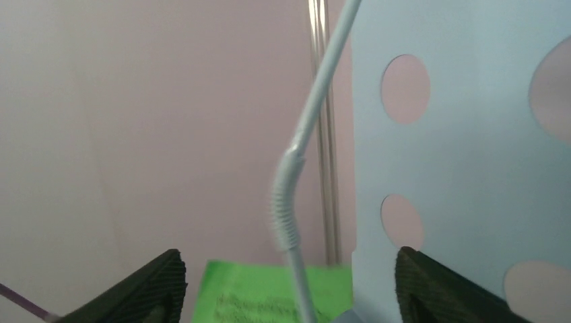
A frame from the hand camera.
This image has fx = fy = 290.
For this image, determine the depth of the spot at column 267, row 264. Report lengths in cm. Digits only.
63.9
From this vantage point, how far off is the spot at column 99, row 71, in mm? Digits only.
404
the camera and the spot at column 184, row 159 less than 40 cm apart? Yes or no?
No.
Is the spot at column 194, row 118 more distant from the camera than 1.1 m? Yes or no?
No.
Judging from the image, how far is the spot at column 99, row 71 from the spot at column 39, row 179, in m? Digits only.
0.168
